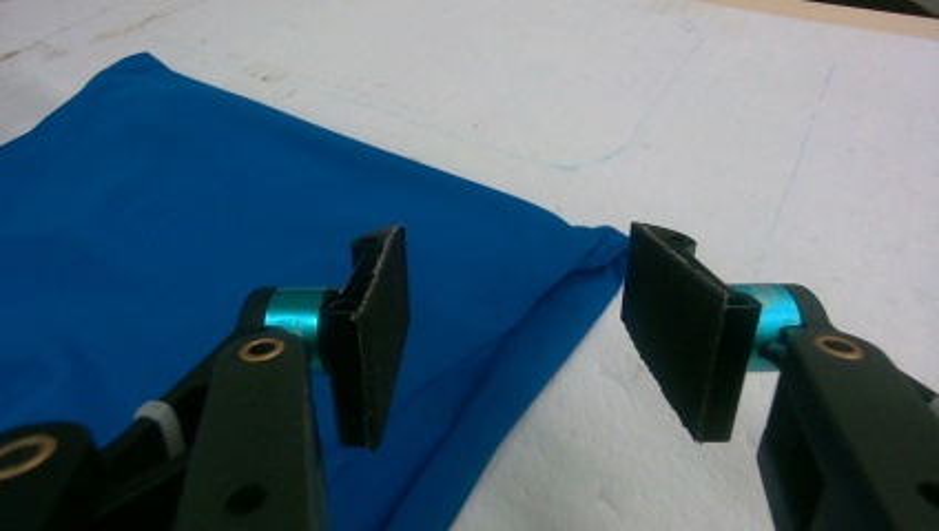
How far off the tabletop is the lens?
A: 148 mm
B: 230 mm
A
